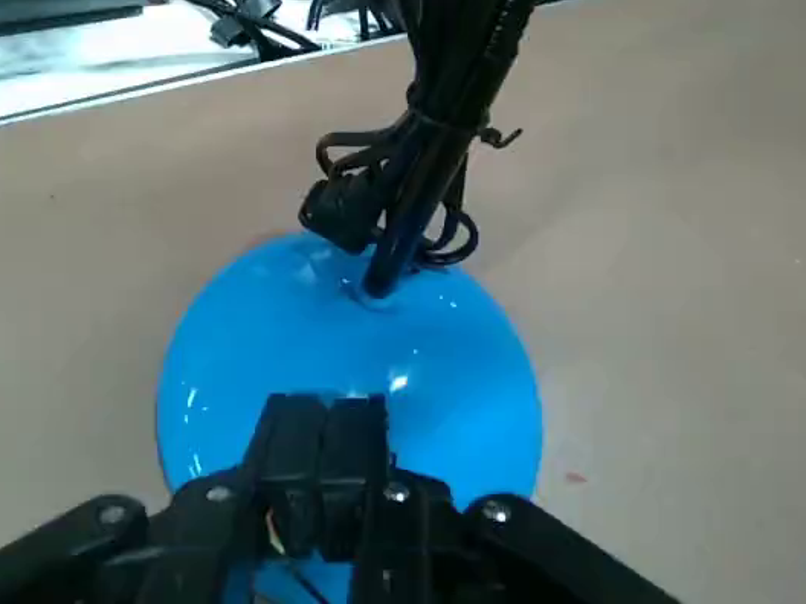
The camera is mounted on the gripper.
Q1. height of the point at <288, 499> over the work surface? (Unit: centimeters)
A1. approx. 9.6 centimetres

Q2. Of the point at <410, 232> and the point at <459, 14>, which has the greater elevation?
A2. the point at <459, 14>

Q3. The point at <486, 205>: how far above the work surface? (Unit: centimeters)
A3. approx. 0.0 centimetres

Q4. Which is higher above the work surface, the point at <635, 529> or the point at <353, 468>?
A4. the point at <353, 468>

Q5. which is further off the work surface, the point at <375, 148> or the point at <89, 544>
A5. the point at <89, 544>

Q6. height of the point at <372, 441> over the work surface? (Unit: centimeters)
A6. approx. 9.1 centimetres

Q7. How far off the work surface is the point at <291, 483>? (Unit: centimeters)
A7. approx. 9.7 centimetres

